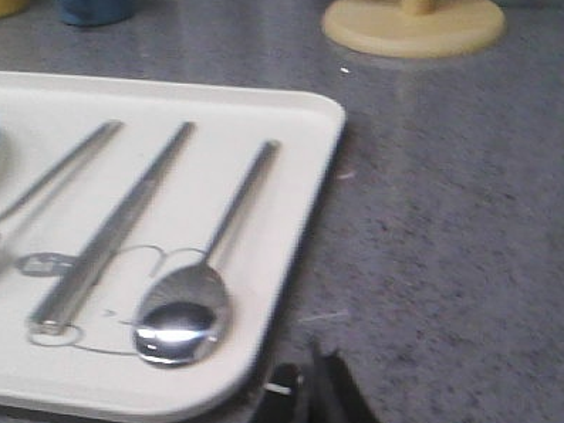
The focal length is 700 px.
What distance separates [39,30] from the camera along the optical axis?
60.4 cm

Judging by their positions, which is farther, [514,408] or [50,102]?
[50,102]

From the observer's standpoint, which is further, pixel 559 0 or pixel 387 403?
pixel 559 0

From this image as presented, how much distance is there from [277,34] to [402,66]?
4.72 inches

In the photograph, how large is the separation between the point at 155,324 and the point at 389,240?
11.9cm

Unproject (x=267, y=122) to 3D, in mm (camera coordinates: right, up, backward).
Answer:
(-9, 56, -440)

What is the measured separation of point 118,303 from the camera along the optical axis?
0.30 m

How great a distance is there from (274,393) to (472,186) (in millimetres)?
294

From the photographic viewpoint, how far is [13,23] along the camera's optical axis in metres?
0.62

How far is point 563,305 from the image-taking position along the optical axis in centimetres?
29.0

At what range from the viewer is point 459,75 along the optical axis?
1.629 ft

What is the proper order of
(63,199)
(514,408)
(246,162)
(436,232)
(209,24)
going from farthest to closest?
(209,24) > (246,162) > (63,199) > (436,232) > (514,408)

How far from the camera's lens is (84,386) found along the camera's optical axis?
0.26 metres

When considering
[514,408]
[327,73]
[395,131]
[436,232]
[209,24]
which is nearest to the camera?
[514,408]

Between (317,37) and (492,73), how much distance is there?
0.15 m

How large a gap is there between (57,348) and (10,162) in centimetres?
16.6

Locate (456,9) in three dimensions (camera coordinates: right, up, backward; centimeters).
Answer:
(14.6, 16.8, -58.5)

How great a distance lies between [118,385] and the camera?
0.26m

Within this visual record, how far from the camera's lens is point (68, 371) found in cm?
26.9

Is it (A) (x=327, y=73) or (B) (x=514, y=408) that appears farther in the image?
(A) (x=327, y=73)

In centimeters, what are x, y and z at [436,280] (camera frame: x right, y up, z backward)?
(6.8, -3.0, -30.7)

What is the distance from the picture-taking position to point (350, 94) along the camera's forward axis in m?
0.48
